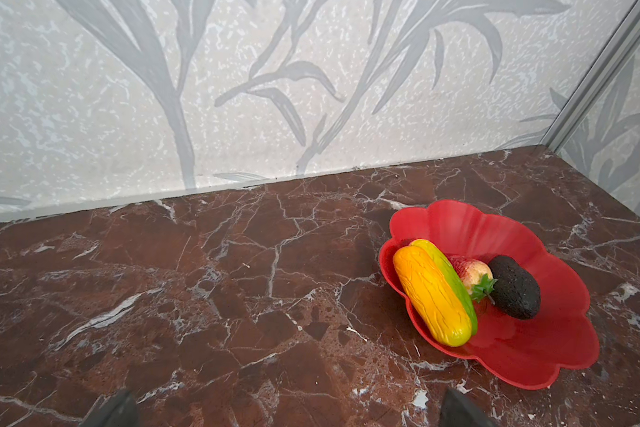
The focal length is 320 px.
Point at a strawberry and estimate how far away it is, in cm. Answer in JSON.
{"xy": [473, 270], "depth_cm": 39.9}
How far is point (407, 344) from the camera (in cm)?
38.4
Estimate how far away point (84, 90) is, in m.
0.42
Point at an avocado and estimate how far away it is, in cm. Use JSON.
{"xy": [517, 290], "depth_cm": 38.2}
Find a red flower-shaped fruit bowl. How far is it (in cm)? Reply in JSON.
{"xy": [523, 351], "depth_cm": 36.9}
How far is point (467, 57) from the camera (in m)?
0.55
